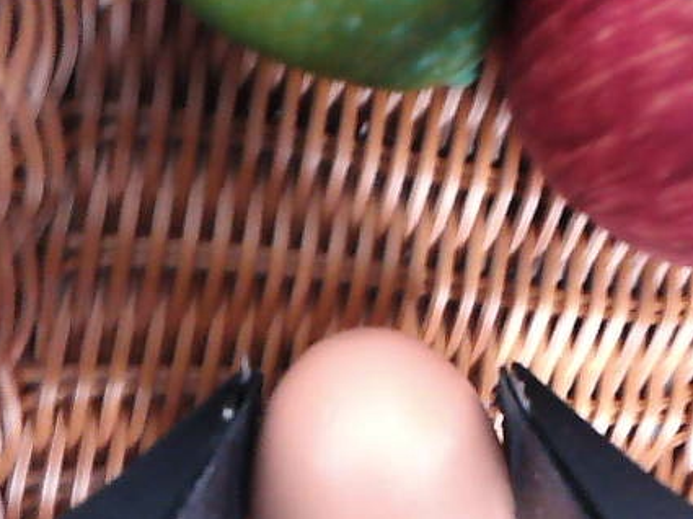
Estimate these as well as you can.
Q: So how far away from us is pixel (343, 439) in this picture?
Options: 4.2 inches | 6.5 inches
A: 4.2 inches
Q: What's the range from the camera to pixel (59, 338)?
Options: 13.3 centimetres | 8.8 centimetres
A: 13.3 centimetres
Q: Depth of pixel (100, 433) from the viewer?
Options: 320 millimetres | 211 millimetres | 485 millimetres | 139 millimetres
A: 139 millimetres
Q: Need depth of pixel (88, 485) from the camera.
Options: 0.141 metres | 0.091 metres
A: 0.141 metres
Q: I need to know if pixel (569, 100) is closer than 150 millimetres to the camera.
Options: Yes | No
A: Yes
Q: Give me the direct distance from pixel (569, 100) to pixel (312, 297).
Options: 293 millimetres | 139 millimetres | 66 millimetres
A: 66 millimetres
